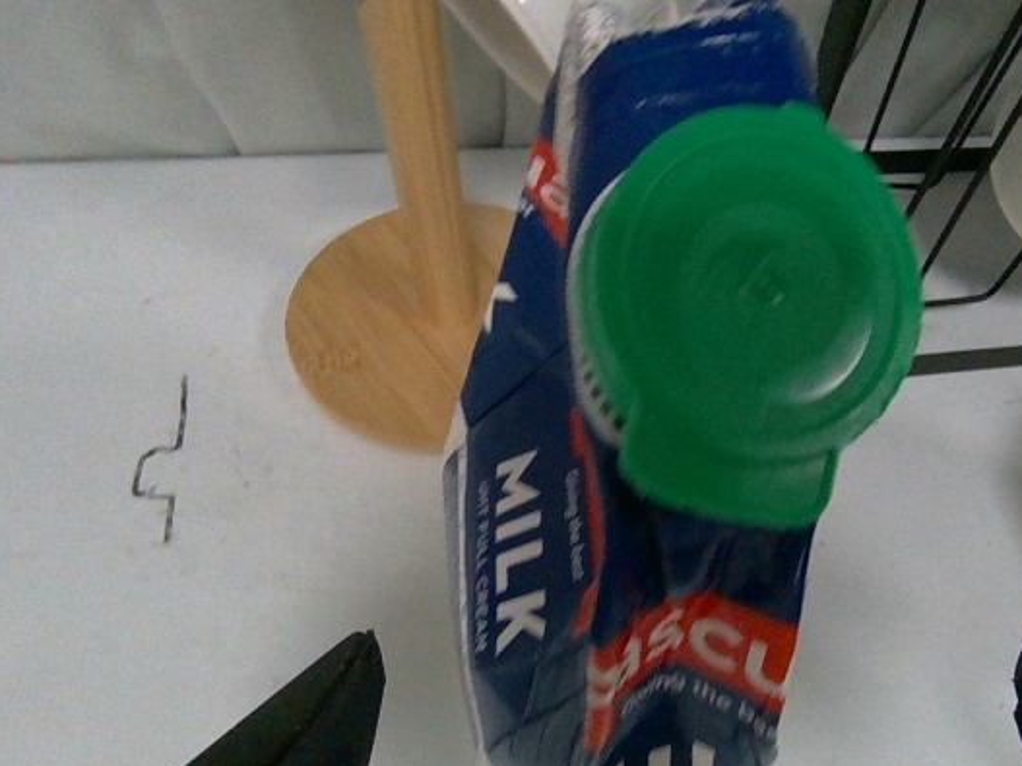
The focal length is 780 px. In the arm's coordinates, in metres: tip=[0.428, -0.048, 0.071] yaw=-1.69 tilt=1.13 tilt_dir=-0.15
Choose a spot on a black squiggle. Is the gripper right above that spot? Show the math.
Black squiggle: pixel (181, 421)
Where the gripper would land: (682, 640)
Offset right in the image ~ -0.162 m
Offset up in the image ~ 0.140 m
Image right, in the arm's axes = (cos(yaw), sin(yaw)) = (cos(-1.69), sin(-1.69)) = (-0.119, -0.993)
Image up, in the arm's axes = (-sin(yaw), cos(yaw)) = (0.993, -0.119)
Move = offset right * image right + offset up * image up = -0.162 * (-0.119, -0.993) + 0.140 * (0.993, -0.119) = (0.158, 0.144) m
Target = tip + move = (0.428, -0.048) + (0.158, 0.144) = (0.586, 0.096) m
Distance to move = sqrt(0.158**2 + 0.144**2) = 0.214 m
Lined up (within 0.02 m)? 0.214 >= 0.02, so no
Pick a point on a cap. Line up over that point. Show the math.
Cap: pixel (743, 311)
Where the gripper would land: (682, 640)
Offset right in the image ~ -0.004 m
Offset up in the image ~ 0.005 m
Image right, in the arm's axes = (cos(yaw), sin(yaw)) = (cos(-1.69), sin(-1.69)) = (-0.119, -0.993)
Image up, in the arm's axes = (-sin(yaw), cos(yaw)) = (0.993, -0.119)
Move = offset right * image right + offset up * image up = -0.004 * (-0.119, -0.993) + 0.005 * (0.993, -0.119) = (0.005, 0.003) m
Target = tip + move = (0.428, -0.048) + (0.005, 0.003) = (0.433, -0.045) m
Distance to move = sqrt(0.005**2 + 0.003**2) = 0.006 m
Already lined up (within 0.02 m)? 0.006 < 0.02, so yes
